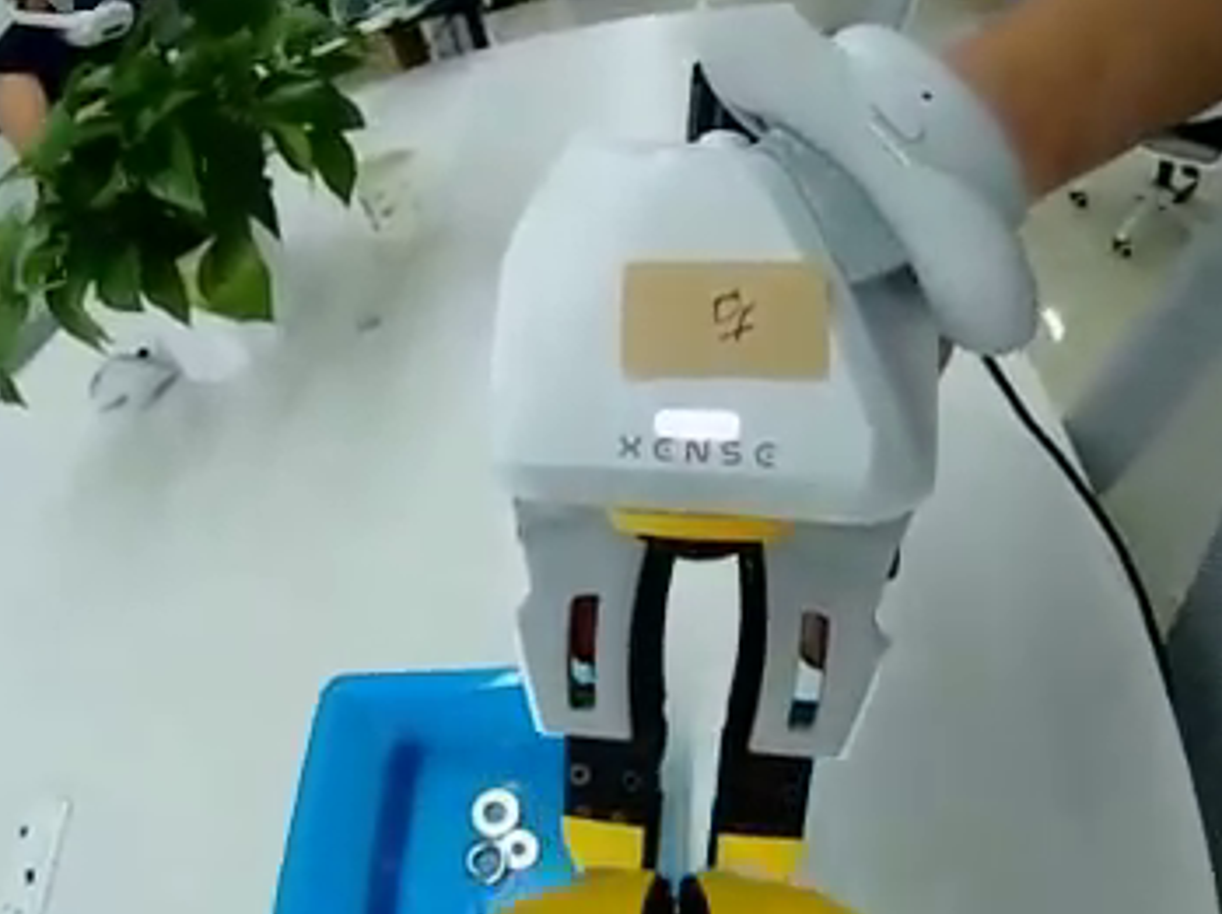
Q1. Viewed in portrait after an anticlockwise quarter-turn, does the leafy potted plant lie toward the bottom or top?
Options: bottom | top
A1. bottom

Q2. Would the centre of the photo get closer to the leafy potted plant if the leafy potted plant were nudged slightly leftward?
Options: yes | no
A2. no

